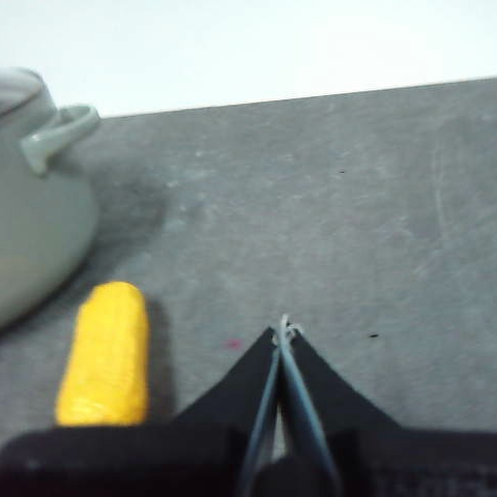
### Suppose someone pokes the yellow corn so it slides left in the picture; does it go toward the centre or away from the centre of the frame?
away from the centre

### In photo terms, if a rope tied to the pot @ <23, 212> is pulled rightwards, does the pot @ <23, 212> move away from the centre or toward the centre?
toward the centre

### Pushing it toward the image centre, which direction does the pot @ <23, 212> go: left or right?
right

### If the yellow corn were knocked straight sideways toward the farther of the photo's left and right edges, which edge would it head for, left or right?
right

